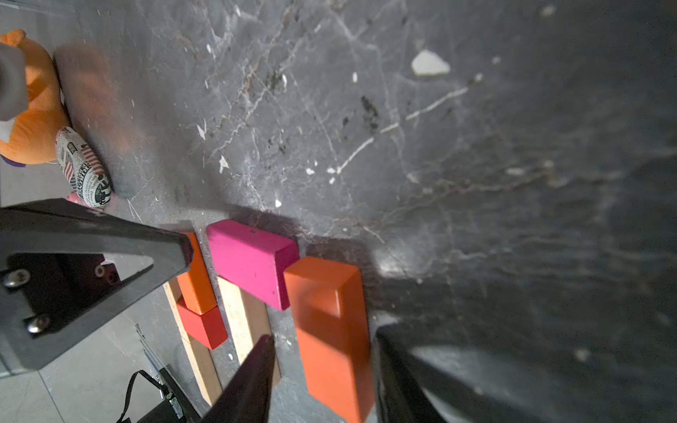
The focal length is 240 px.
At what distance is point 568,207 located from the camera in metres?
0.053

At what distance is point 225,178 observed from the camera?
13.9 cm

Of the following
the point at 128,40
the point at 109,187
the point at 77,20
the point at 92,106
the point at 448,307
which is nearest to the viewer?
the point at 448,307

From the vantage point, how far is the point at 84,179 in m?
0.318

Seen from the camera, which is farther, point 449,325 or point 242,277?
point 242,277

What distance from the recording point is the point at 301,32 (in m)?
0.083

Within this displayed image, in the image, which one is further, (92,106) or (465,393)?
(92,106)

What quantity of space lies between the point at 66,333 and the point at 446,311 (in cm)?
16.6

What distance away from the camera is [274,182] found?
11.3cm

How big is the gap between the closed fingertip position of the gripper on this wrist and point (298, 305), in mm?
19

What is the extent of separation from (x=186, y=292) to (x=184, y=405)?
1.208 feet

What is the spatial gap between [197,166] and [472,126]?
156mm

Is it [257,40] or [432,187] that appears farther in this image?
[257,40]

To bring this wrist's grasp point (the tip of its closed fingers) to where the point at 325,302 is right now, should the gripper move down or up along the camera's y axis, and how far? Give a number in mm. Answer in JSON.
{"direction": "up", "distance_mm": 19}

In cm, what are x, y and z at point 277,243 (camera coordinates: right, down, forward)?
(-2.3, 1.4, 11.0)

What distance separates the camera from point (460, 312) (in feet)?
0.244

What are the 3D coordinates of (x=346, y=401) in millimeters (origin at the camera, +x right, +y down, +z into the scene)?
(8, 73, 97)

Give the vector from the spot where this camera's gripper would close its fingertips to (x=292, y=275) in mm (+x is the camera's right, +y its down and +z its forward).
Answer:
(-14, -27, 1)

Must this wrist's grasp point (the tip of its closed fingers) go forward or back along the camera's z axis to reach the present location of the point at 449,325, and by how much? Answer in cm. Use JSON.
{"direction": "back", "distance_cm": 1.8}

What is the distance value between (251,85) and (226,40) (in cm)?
2.3

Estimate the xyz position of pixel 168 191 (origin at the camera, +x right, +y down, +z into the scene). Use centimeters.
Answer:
(-13.5, -1.6, 20.3)

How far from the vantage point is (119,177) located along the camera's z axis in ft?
0.983

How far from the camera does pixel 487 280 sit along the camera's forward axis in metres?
0.067

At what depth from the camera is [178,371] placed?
1.344ft

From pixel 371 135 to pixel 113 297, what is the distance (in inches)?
5.46

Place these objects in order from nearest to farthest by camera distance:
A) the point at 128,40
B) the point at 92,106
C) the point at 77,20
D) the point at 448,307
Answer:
the point at 448,307 → the point at 128,40 → the point at 77,20 → the point at 92,106

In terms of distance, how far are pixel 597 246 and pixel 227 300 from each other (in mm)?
159
